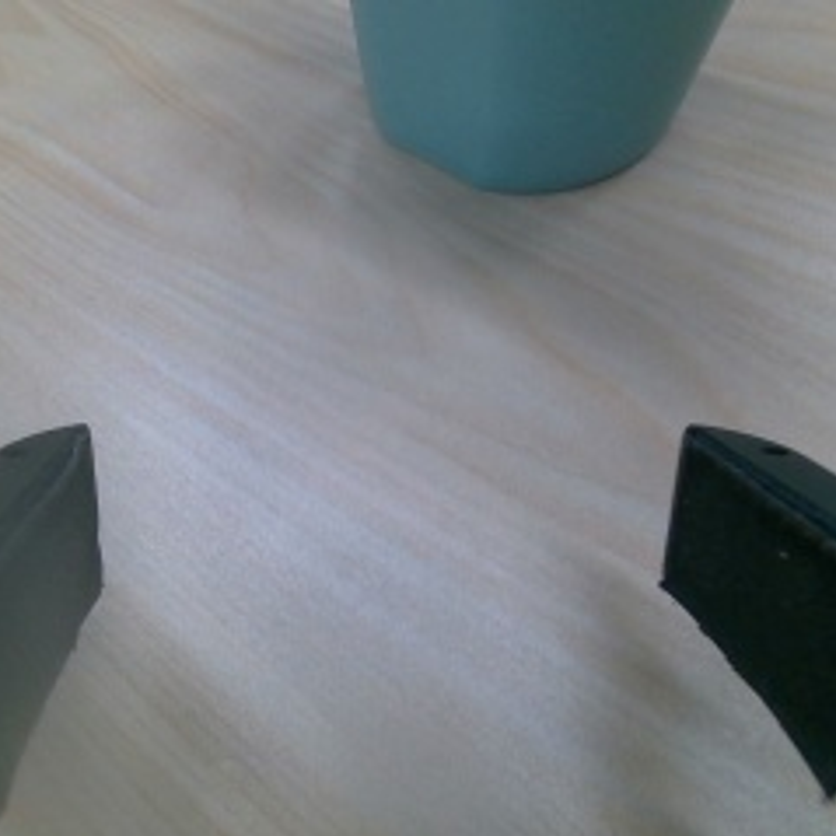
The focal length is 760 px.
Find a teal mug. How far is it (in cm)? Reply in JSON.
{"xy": [526, 89], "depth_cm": 14.1}
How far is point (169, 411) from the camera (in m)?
0.144
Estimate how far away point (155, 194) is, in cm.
17.6
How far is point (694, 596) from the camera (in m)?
0.102
